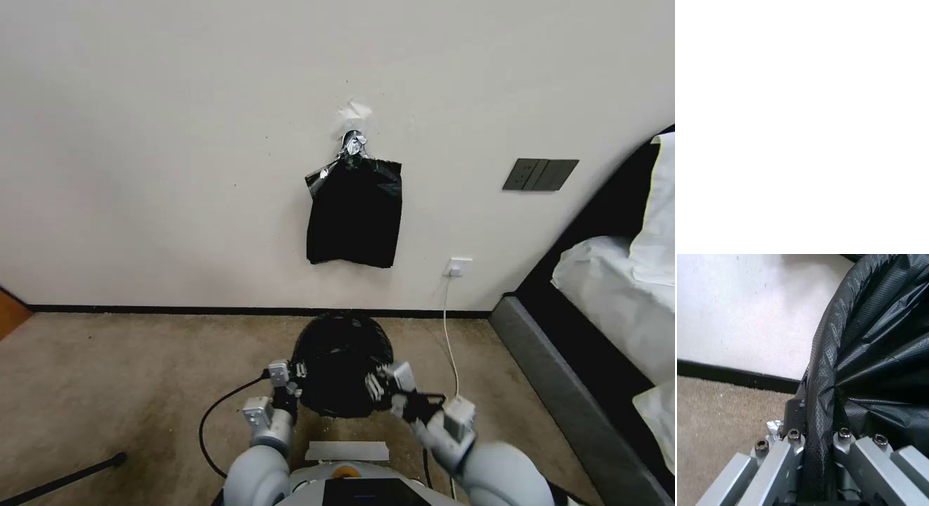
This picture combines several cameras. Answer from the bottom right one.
the surface at <679, 360> range from camera ... 55.8 centimeters
estimated 3D distance, the surface at <704, 423> to the surface at <681, 448> ... 8.0 centimeters
farther of the surface at <680, 482> and the surface at <704, 423> ... the surface at <704, 423>
